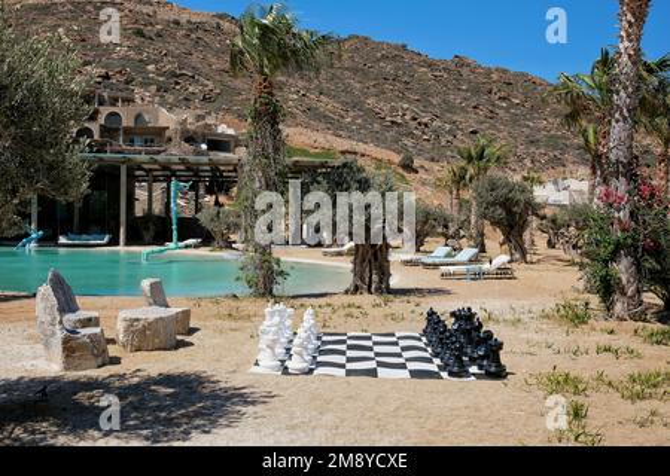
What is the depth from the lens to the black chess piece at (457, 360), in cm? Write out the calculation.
Edges: (453, 346), (462, 377)
True span parallel to the image plane ≈ 38.9 cm
Span in pixels = √((462 − 453)² + (377 − 346)²) = 32 px
Focal length ≈ 700 px
Depth = focal length × true span ÷ span in pixels = 700 × 38.9 ÷ 32 = 850.9 cm
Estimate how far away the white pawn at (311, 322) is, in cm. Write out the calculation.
Edges: (309, 306), (316, 334)
True span parallel to the image plane ≈ 38.8 cm
Span in pixels = √((316 − 309)² + (334 − 306)²) = 29 px
Depth = focal length × true span ÷ span in pixels = 700 × 38.8 ÷ 29 = 936.6 cm
